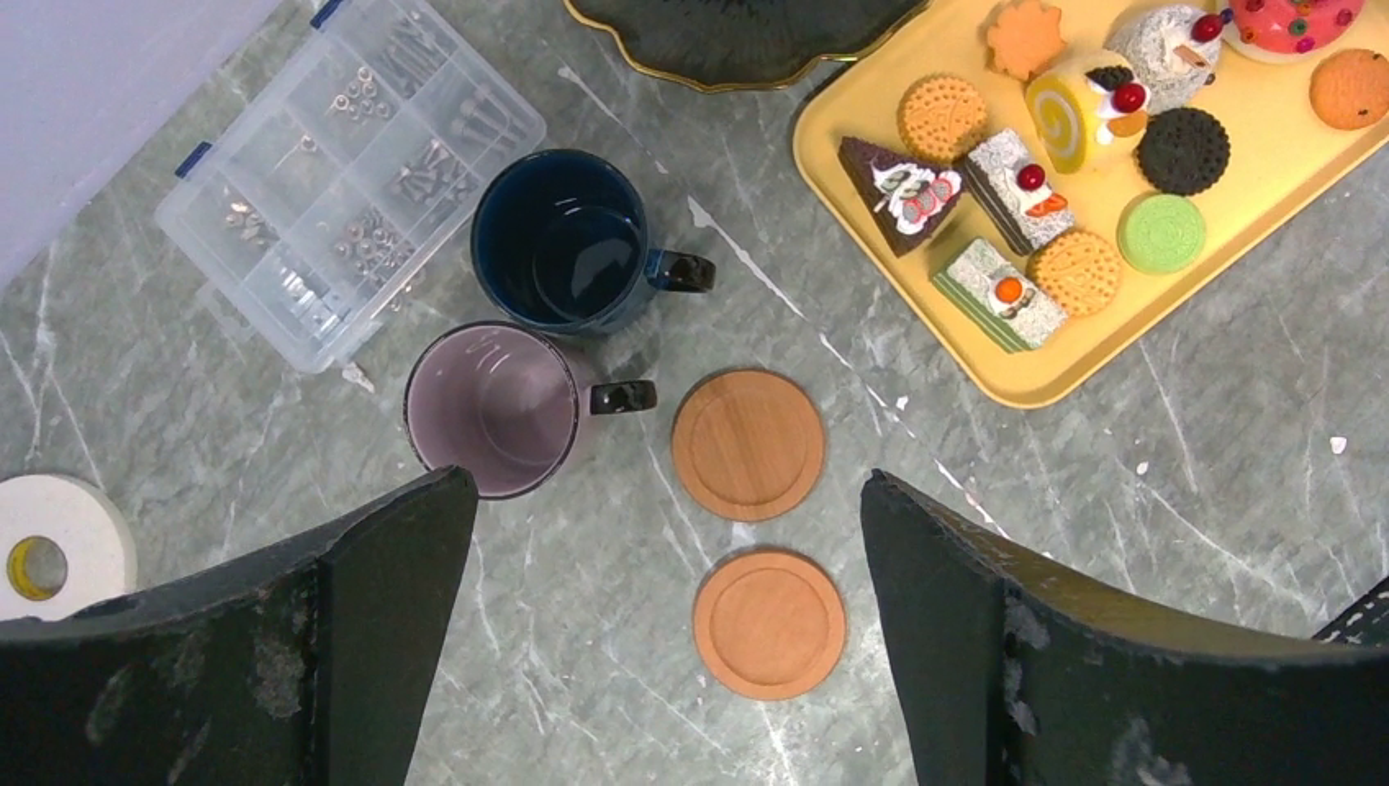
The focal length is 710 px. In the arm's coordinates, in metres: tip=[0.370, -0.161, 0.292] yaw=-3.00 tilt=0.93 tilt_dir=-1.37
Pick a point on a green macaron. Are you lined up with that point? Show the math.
Green macaron: at (1160, 225)
Going straight down, the gripper lands at: (722, 444)
Gap right in the image ≈ 0.247 m
Gap up in the image ≈ 0.126 m
Image right, in the arm's axes = (cos(yaw), sin(yaw)) = (cos(-3.00), sin(-3.00)) = (-0.990, -0.141)
Image up, in the arm's axes = (-sin(yaw), cos(yaw)) = (0.141, -0.990)
Move = gap right * image right + gap up * image up = 0.247 * (-0.990, -0.141) + 0.126 * (0.141, -0.990) = (-0.227, -0.160) m
New position = tip + move = (0.370, -0.161) + (-0.227, -0.160) = (0.143, -0.321) m
Distance to move = sqrt((-0.227)^2 + (-0.160)^2) = 0.278 m
Lined up (within 0.02 m)? 0.278 >= 0.02, so no
